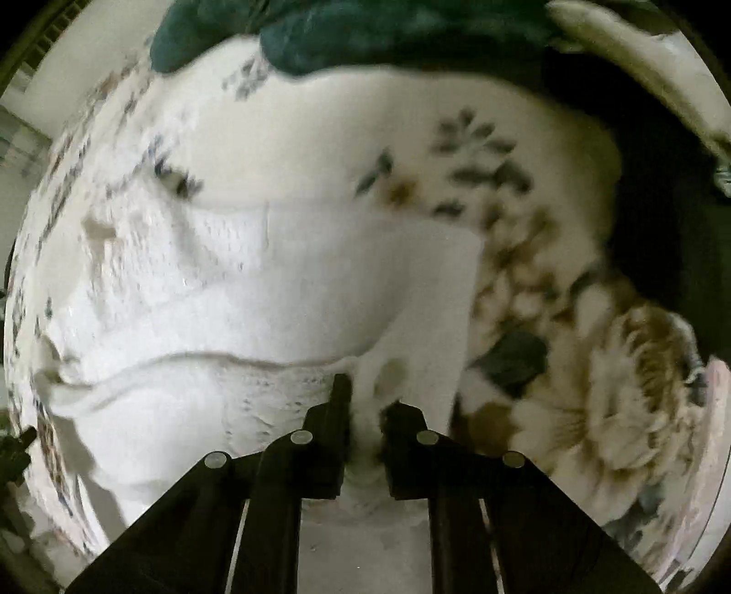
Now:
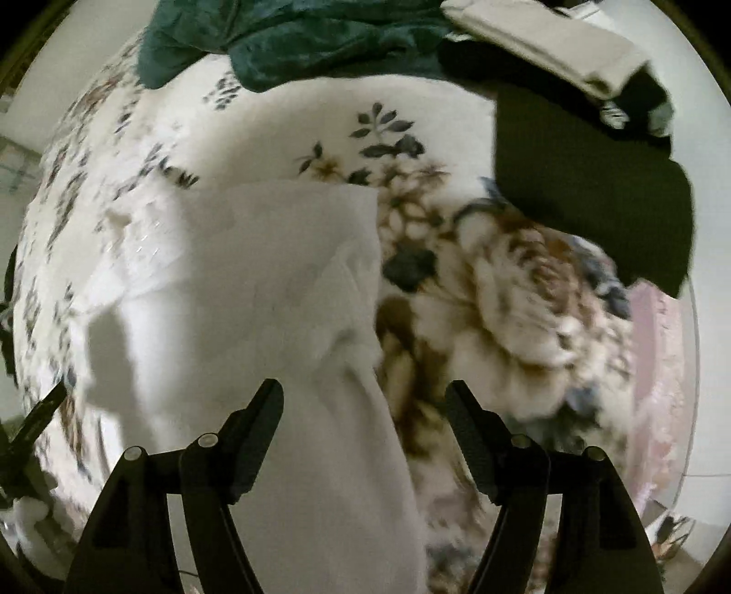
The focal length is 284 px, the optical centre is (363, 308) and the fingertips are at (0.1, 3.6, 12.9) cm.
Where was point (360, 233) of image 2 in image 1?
[452, 295]
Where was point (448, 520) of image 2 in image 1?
out of view
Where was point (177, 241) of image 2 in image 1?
[166, 273]
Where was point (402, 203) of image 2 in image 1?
[511, 261]
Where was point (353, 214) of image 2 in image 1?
[446, 267]
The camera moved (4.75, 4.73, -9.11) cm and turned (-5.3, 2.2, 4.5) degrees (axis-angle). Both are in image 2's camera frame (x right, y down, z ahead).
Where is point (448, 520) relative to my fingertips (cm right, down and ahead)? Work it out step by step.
Match in image 1: out of view, so can't triangulate
Depth ≈ 22.0 cm
Right of the camera ≈ 8.8 cm
Down from the camera ≈ 21.7 cm
From the fingertips = (right, down, depth) − fingertips = (8.8, 21.7, 22.0) − (0.1, 3.6, 12.9) = (8.7, 18.1, 9.1) cm
Between the fingers? no
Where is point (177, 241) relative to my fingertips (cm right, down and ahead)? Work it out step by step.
Match in image 1: (166, 273)
Lens distortion: too large to triangulate
Depth ≈ 25.2 cm
Right of the camera ≈ -20.0 cm
Down from the camera ≈ -7.3 cm
From the fingertips = (right, down, depth) − fingertips = (-20.0, -7.3, 25.2) − (0.1, 3.6, 12.9) = (-20.1, -10.9, 12.3) cm
Between the fingers? no
